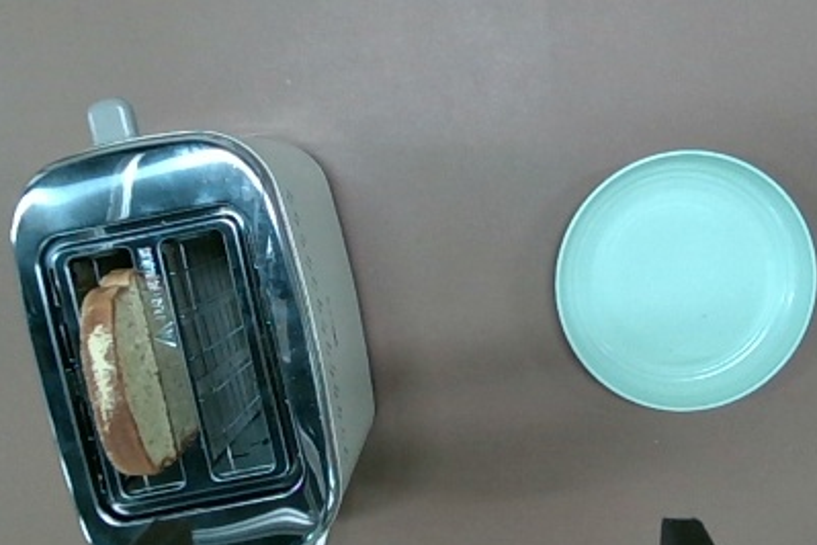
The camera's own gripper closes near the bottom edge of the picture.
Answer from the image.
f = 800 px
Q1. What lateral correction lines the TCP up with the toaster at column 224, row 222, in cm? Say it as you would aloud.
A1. thirteen centimetres left

